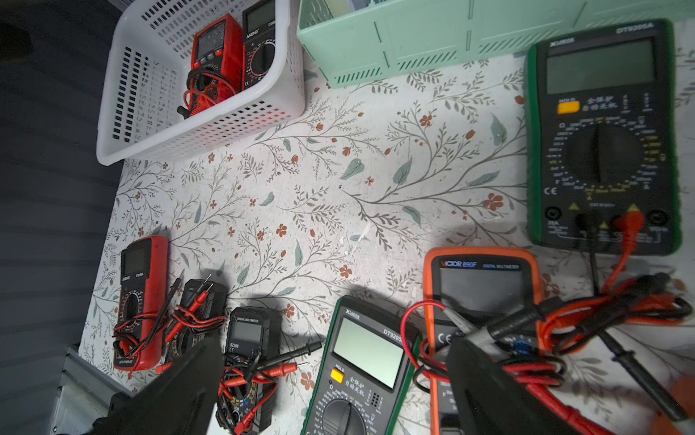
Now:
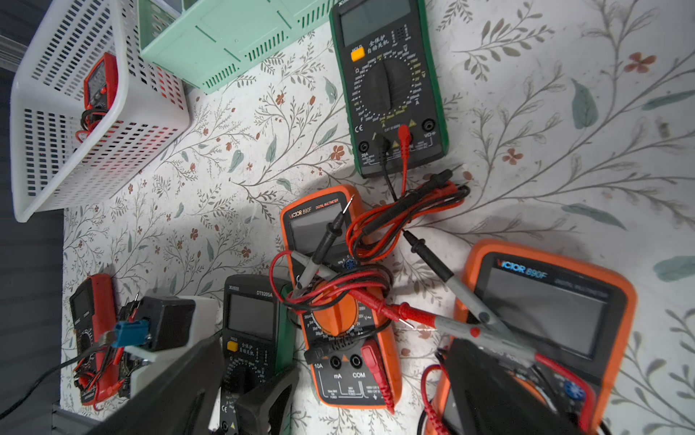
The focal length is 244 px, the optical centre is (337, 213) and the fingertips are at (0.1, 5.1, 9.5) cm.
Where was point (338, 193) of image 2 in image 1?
[520, 260]
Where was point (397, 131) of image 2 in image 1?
[615, 213]
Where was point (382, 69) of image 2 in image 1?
[593, 133]
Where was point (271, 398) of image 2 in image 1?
out of view
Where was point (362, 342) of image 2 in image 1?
out of view
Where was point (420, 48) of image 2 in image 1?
[664, 126]
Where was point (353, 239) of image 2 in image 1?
[551, 327]
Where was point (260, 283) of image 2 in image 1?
[384, 320]
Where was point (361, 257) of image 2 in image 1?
[554, 350]
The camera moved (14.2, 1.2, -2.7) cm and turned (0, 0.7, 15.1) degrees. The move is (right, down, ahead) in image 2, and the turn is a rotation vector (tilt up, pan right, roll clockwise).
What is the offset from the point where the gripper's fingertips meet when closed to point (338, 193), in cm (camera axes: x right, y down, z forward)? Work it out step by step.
Match in image 1: (520, 260)
Lens distortion: small
With the camera's turn undone = (520, 260) rotated by (0, -0.7, -15.1) degrees = (521, 211)
Parallax in x = 521 − 338 = 183 px
Pixels from centre = 521 − 337 = 184 px
Depth = (focal length × move right − pixels from centre × move ahead) ÷ parallax = (244 × 14.2 − 184 × (-2.7)) ÷ 183 = (3464.8 − (-496.8)) ÷ 183 = 3961.6 ÷ 183 = 21.6 cm
Right of the camera ≈ 0.2 cm
Down from the camera ≈ -1.6 cm
From the fingertips = (right, down, depth) − fingertips = (0.2, -1.6, 21.6) − (0.1, 5.1, 9.5) = (0.1, -6.7, 12.1) cm
Between the fingers? no
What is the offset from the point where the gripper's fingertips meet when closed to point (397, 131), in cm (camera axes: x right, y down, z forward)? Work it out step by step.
Match in image 1: (615, 213)
Lens distortion: small
With the camera's turn undone = (615, 213) rotated by (0, -0.7, -15.1) degrees = (599, 142)
Parallax in x = 599 − 397 = 202 px
Pixels from centre = 599 − 337 = 262 px
Depth = (focal length × move right − pixels from centre × move ahead) ÷ parallax = (244 × 14.2 − 262 × (-2.7)) ÷ 202 = (3464.8 − (-707.4)) ÷ 202 = 4172.2 ÷ 202 = 20.7 cm
Right of the camera ≈ 5.1 cm
Down from the camera ≈ -6.5 cm
From the fingertips = (right, down, depth) − fingertips = (5.1, -6.5, 20.7) − (0.1, 5.1, 9.5) = (5.0, -11.6, 11.2) cm
Between the fingers? no
